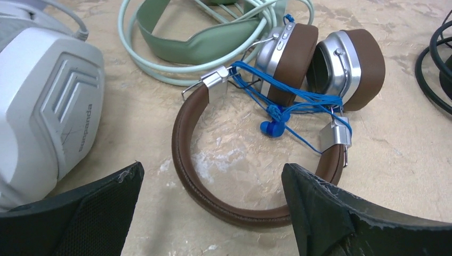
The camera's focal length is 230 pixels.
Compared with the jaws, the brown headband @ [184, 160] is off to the left.
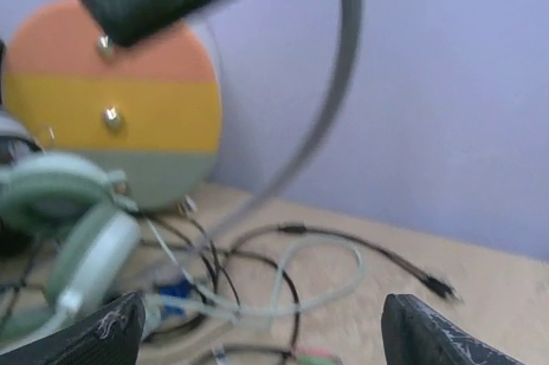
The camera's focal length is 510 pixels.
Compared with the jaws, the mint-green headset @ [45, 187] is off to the left.
